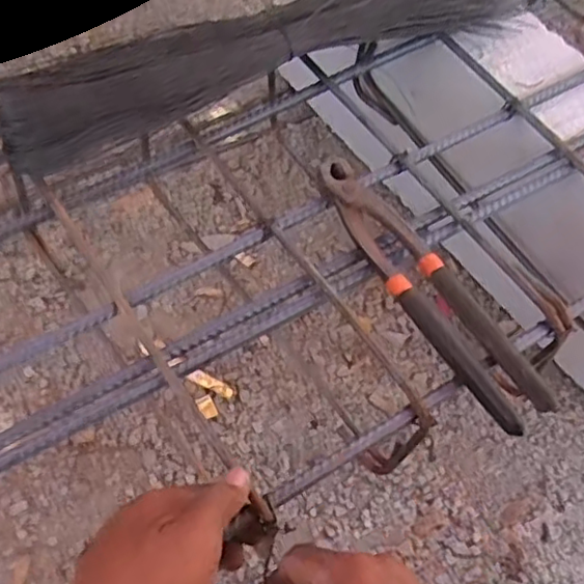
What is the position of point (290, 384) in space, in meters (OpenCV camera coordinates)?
(-0.001, 0.089, 0.643)

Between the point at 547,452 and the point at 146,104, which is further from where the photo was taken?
the point at 547,452

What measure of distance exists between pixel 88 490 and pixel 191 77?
34.5cm

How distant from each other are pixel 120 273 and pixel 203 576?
0.428 meters

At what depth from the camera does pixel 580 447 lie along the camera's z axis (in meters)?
0.635

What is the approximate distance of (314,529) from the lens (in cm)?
57.0

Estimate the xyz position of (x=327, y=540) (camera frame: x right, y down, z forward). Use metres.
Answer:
(0.030, 0.214, 0.566)

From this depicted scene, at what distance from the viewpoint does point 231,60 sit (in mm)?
493

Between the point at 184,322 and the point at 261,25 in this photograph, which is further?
the point at 184,322

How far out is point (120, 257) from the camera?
70.3 centimetres

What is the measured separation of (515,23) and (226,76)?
11.12 inches

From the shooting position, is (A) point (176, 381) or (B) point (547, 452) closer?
(A) point (176, 381)

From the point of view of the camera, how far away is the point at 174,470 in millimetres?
579

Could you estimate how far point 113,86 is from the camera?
1.545 ft

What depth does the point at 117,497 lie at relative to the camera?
0.563 metres

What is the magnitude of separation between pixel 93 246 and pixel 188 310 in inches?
4.88

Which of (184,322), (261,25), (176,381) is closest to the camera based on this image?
(176,381)

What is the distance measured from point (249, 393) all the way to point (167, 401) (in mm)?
77

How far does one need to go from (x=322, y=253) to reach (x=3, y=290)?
0.327 m

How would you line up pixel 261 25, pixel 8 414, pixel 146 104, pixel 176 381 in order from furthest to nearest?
pixel 8 414
pixel 261 25
pixel 146 104
pixel 176 381

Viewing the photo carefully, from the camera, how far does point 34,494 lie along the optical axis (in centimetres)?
55.7

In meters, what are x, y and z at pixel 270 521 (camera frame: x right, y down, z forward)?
(-0.013, 0.133, 0.381)

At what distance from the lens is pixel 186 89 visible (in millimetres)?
487
